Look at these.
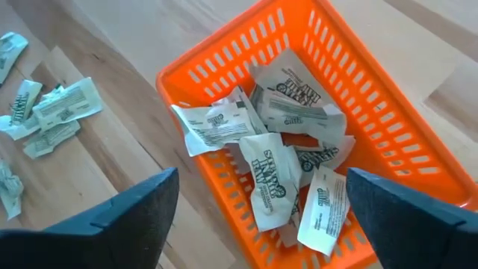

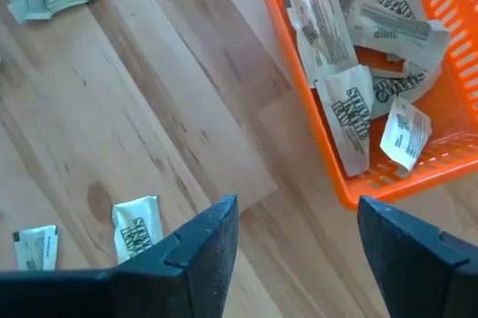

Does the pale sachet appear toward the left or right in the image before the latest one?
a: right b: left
a: right
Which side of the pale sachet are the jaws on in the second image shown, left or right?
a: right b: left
b: left
